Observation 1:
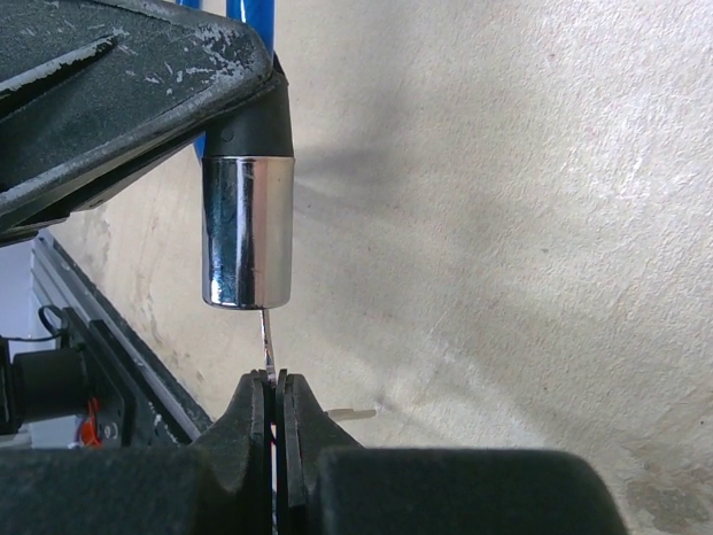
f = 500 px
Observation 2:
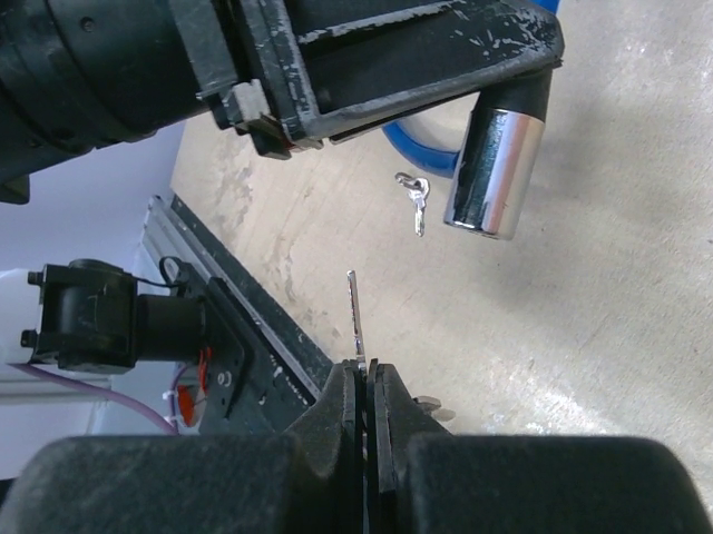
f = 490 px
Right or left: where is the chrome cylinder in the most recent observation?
right
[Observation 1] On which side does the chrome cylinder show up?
left
